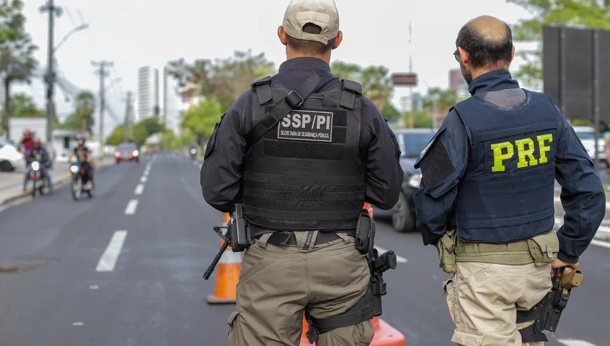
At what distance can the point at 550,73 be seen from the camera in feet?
42.5

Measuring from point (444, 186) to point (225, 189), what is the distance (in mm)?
855

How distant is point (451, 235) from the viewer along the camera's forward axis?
2576mm

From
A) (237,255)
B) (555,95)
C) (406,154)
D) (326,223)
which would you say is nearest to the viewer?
(326,223)

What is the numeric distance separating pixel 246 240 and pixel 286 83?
2.10ft

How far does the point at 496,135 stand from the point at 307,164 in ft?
2.47

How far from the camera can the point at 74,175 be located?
1650 cm

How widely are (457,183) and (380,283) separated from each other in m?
0.55

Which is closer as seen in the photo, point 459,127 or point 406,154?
point 459,127

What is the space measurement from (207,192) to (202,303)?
3.64m

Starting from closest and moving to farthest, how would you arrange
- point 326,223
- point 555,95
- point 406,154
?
point 326,223
point 406,154
point 555,95

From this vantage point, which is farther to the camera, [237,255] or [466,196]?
[237,255]

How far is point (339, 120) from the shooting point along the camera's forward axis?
2.45 meters

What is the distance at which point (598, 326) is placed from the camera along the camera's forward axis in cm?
504

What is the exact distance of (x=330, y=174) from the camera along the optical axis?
2.46 m

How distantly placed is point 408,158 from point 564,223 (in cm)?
806

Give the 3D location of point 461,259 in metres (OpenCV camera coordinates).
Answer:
(0.63, 0.35, 2.55)

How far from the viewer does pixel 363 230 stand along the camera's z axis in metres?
2.49

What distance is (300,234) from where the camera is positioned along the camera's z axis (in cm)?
241

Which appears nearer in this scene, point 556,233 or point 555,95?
point 556,233

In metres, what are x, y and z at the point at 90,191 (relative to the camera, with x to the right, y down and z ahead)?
(-6.17, 0.53, 18.13)

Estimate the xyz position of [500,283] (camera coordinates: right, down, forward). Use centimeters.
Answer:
(76, 43, 245)

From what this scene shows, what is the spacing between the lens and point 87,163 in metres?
16.5
